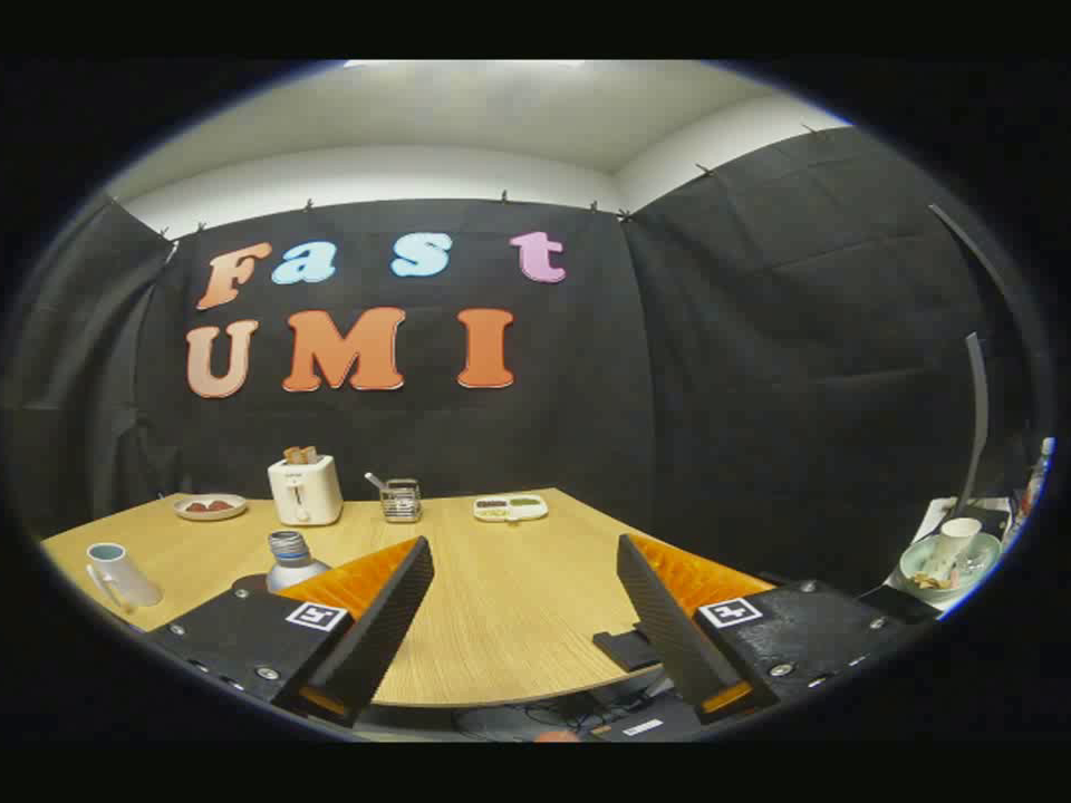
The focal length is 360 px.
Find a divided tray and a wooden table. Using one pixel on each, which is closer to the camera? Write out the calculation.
Divided tray: pixel (511, 510), depth ≈ 86.0 cm
Wooden table: pixel (504, 608), depth ≈ 40.6 cm
Comparison: 40.6 < 86.0
Closer: wooden table
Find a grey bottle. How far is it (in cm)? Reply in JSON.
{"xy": [290, 560], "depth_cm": 22.6}
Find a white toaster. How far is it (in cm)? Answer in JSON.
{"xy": [304, 489], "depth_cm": 69.0}
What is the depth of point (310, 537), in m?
0.635
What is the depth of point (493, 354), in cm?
107.1
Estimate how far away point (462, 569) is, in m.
0.538
